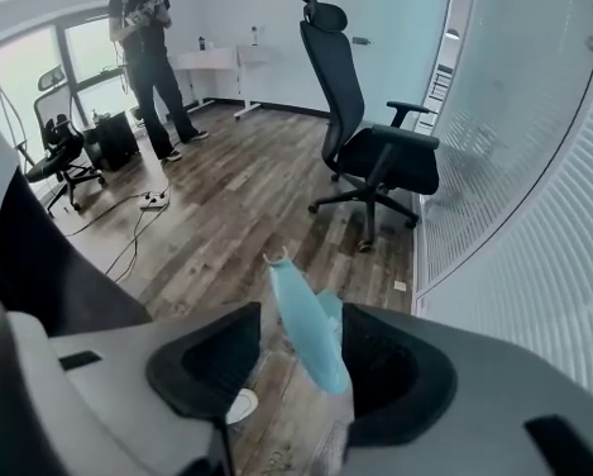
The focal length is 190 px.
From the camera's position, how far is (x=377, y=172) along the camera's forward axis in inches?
27.92

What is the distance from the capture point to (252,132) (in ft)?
6.545

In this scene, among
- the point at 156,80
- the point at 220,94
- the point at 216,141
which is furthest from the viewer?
the point at 220,94

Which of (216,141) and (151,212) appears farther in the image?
(216,141)

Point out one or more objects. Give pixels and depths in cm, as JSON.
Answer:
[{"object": "black office chair", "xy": [373, 148], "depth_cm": 85.5}]

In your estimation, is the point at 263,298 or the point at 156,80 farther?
the point at 156,80

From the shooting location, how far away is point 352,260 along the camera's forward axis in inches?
39.39

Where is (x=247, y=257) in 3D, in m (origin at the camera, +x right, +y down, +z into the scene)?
(-0.262, 0.107, 0.996)

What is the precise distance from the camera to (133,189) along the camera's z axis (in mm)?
1291

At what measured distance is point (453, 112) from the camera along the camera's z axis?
81.0 centimetres

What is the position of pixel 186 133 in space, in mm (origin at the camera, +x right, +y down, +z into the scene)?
(-1217, -1107, 1705)

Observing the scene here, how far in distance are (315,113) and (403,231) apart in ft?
7.234

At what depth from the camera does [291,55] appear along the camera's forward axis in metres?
1.806

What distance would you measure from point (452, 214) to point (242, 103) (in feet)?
11.074

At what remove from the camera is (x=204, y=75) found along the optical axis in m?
2.351

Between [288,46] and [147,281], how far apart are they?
2.920 m

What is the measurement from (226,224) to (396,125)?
1234mm

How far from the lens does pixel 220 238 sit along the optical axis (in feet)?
3.484
